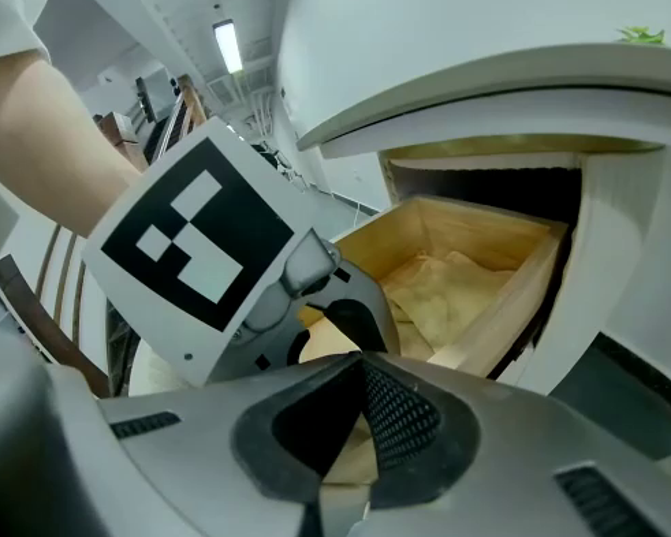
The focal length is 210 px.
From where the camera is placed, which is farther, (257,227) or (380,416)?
(257,227)

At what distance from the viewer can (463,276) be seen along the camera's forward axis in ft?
0.806

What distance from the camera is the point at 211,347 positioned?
9.7cm

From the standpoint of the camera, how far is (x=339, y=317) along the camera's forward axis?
0.514 feet

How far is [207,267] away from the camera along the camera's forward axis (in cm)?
9.4

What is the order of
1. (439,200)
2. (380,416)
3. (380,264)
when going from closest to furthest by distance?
1. (380,416)
2. (439,200)
3. (380,264)

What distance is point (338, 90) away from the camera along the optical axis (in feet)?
4.301

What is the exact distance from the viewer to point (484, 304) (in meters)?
0.203

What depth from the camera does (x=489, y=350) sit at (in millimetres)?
128

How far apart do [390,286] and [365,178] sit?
65.26 inches

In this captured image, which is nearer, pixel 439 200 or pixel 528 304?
pixel 528 304

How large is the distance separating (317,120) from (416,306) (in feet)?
8.628

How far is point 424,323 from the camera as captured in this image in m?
0.232

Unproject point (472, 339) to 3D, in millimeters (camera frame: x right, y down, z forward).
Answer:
(87, 48, 113)

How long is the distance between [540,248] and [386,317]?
149mm

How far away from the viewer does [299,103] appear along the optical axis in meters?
2.450

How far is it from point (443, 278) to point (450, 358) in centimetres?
17.6

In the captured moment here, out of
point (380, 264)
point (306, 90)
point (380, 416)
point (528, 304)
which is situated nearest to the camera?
point (380, 416)

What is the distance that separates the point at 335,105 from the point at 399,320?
76.61 inches

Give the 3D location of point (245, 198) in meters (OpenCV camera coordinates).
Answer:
(-0.047, -0.035, 0.100)

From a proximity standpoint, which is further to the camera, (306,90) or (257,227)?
(306,90)

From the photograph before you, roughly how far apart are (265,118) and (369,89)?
4.958 meters

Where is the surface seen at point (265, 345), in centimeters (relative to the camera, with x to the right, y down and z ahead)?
(-4.7, 5.1, 13.4)
